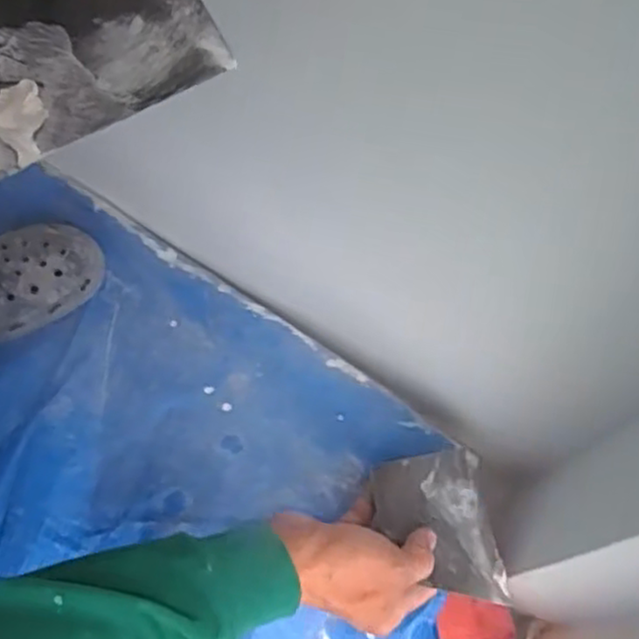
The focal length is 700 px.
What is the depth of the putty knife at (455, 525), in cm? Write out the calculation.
Edge pixels: (459, 445), (498, 604)
Physical span across the line of sight: about 11.7 cm
Span in the image = sqrt((498 - 459)^2 + (604 - 445)^2) = 164 px
Distance = focal length * physical span / span in the image = 700 * 11.7 / 164 = 49.9 cm
